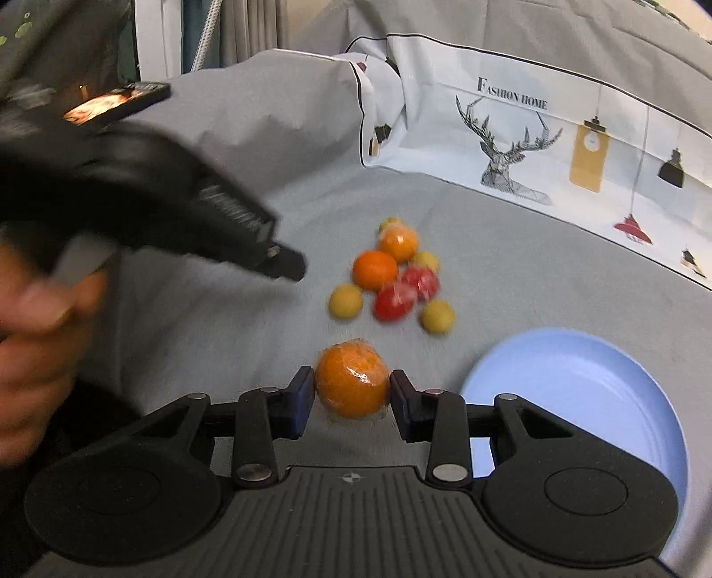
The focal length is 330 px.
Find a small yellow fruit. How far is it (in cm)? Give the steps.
Pixel: (347, 298)
Edges: (345, 284), (345, 319)
Apparent size = 319 − 284 = 35 px
Physical size ≈ 2.7 cm
Depth = focal length × physical size / apparent size = 330 × 2.7 / 35 = 25.5 cm
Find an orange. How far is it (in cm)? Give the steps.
Pixel: (352, 374)
Edges: (336, 345), (369, 415)
Apparent size = √((369 − 336)² + (415 − 345)²) = 77 px
Physical size ≈ 3.1 cm
Depth = focal length × physical size / apparent size = 330 × 3.1 / 77 = 13.3 cm
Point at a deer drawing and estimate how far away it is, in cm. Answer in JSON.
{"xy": [495, 177], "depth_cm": 48.8}
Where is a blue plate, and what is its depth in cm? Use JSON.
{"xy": [572, 374], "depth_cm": 21.3}
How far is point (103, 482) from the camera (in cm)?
4.4
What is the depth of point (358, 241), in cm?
34.3
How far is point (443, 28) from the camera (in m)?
0.436
